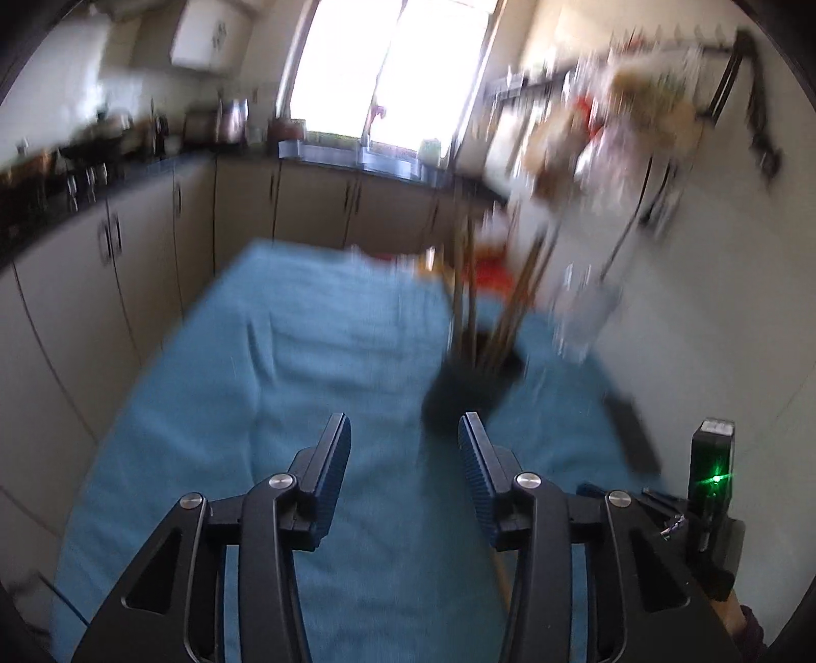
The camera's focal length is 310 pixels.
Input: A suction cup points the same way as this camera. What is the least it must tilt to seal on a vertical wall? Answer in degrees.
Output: 34
